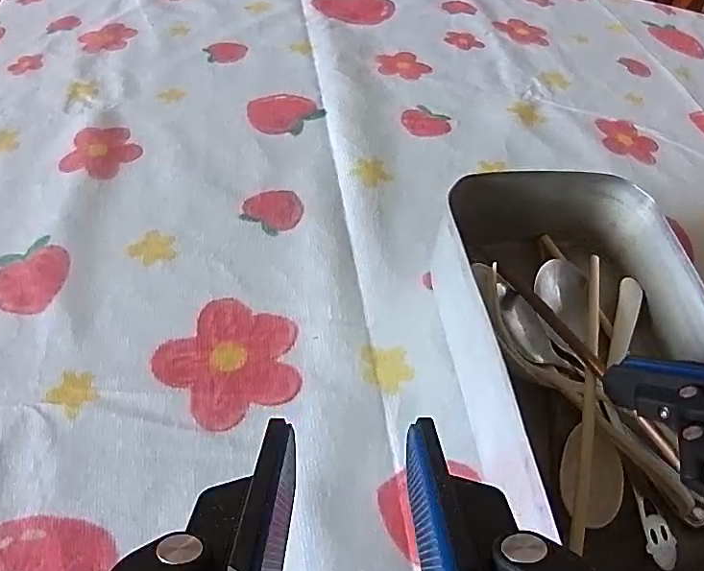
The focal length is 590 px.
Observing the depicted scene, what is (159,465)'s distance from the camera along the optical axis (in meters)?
0.232

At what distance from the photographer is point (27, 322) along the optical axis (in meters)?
0.269

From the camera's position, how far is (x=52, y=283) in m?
0.285

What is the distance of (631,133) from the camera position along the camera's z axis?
42.1 centimetres

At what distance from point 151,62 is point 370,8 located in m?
0.212

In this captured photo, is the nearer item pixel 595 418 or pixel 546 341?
pixel 595 418

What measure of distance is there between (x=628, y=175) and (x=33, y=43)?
510mm

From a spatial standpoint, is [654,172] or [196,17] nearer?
[654,172]

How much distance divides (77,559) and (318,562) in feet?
0.323

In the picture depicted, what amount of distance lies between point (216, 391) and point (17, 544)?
11.4 cm

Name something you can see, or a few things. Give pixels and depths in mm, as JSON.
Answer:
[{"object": "steel tray", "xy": [556, 200], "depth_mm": 303}]

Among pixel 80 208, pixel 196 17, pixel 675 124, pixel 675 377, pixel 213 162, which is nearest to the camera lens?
pixel 675 377

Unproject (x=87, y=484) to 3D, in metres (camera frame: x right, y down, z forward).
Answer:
(-0.112, 0.084, 0.222)

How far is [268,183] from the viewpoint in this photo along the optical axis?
1.133 feet

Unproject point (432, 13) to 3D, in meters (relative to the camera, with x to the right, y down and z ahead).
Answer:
(0.076, -0.257, 0.514)

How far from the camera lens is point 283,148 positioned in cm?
36.7

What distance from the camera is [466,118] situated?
406 millimetres

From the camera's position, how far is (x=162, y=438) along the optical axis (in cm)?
24.0
